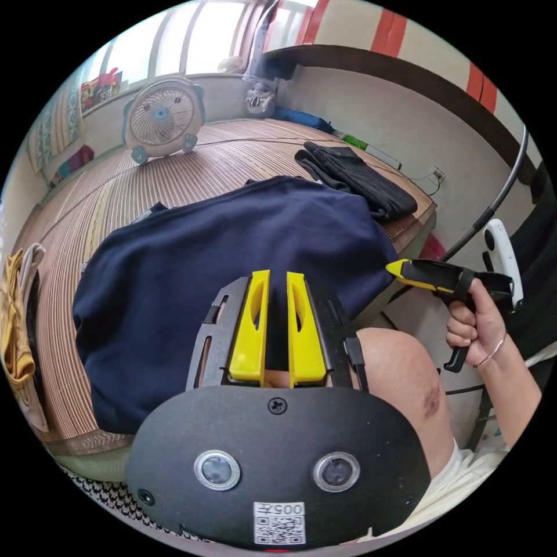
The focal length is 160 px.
The estimated depth of point <333, 361> from the camera is 7cm.
In terms of distance to the camera, between point <404, 241> and point <235, 420> the larger belongs to point <404, 241>.
Between point <162, 188> and point <181, 167>, the greater distance from the camera belongs to point <181, 167>.
